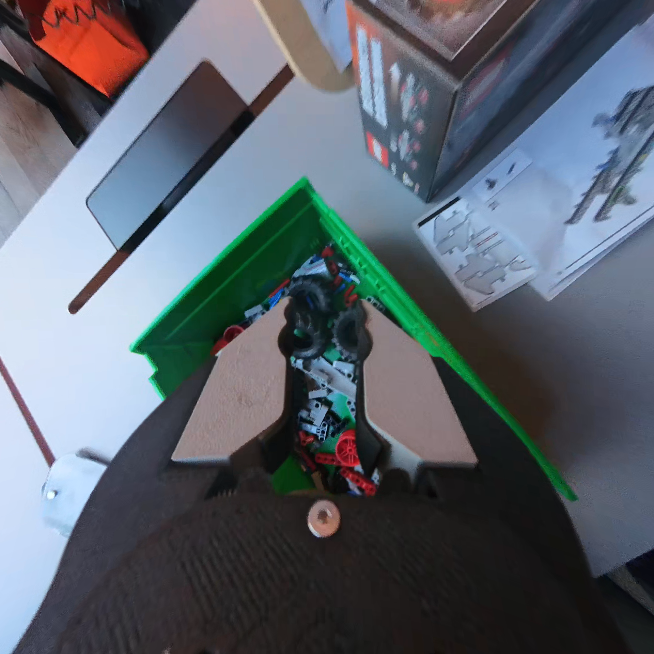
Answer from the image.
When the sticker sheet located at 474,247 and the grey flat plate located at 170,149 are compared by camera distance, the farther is the grey flat plate.
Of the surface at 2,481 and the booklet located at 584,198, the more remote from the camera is the surface at 2,481.
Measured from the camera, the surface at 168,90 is 357 mm away.
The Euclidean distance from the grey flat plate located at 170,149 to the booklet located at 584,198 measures 461 mm.
